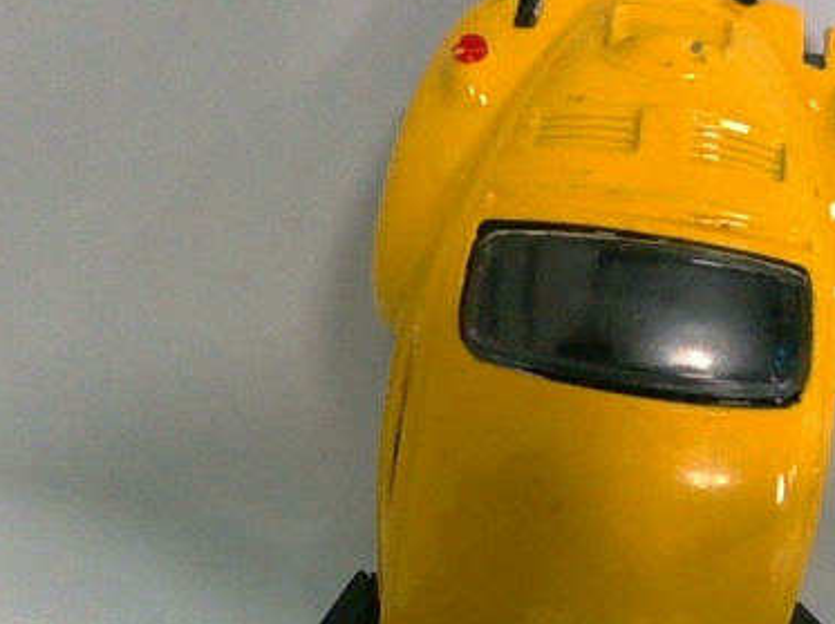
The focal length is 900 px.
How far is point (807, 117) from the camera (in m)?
0.077
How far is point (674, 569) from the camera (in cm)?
6.9
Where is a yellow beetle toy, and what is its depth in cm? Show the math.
Position in the image: (621, 419)
Edge pixels: (385, 395), (832, 423)
Size in pixels = sqrt((832 - 385)^2 + (423 - 395)^2) = 448 px
Real size ≈ 3.6 cm
Distance = focal length * real size / size in pixels = 900 * 3.6 / 448 = 7.2 cm
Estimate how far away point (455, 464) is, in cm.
7.1
